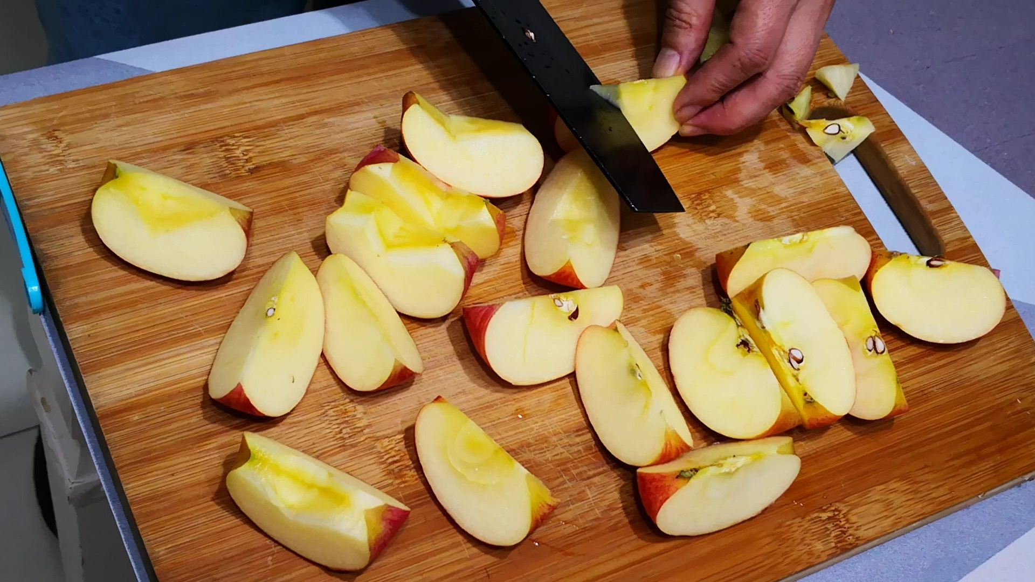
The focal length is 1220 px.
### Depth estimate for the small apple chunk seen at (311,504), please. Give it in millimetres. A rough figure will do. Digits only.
487

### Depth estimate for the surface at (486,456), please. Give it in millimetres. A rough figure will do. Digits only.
516

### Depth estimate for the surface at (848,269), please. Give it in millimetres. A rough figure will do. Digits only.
601

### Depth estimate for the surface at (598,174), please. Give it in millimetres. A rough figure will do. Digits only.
595

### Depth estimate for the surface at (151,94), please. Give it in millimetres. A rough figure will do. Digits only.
594

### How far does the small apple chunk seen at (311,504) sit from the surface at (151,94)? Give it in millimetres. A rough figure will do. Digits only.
231

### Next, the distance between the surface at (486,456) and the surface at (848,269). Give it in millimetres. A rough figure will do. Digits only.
211

